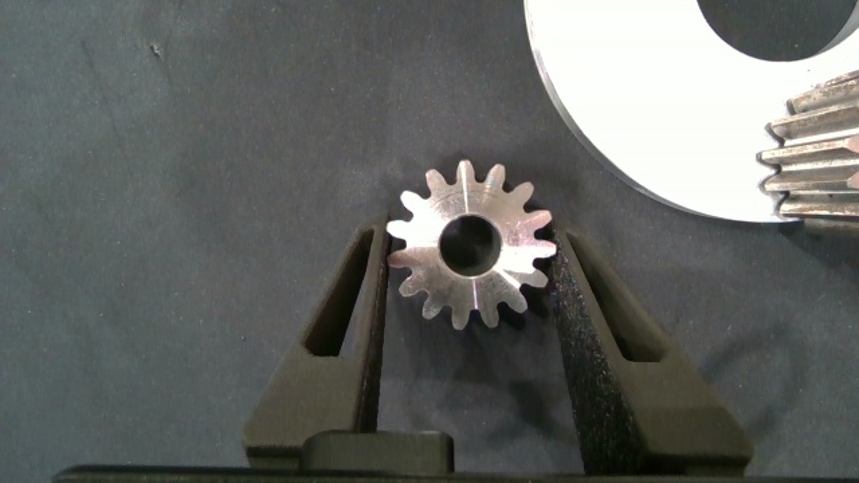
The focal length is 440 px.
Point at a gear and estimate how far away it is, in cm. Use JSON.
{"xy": [470, 254], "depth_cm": 12.4}
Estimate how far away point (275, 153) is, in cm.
13.0
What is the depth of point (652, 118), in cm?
12.1
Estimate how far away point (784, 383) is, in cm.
13.4
